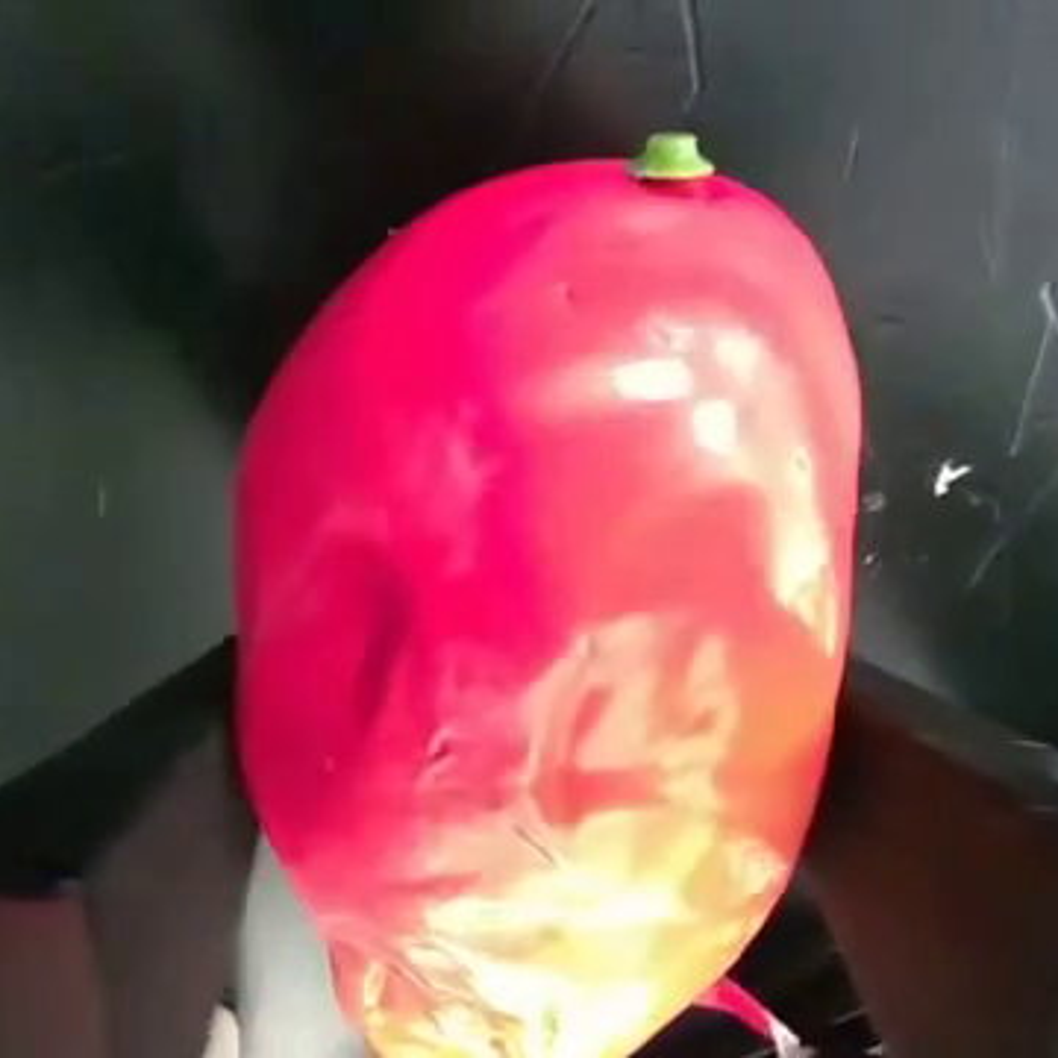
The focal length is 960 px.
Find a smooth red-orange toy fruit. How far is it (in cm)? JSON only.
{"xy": [548, 601], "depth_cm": 7.1}
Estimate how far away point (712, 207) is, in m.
0.075
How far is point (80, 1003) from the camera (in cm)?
6.0
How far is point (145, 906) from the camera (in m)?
0.069
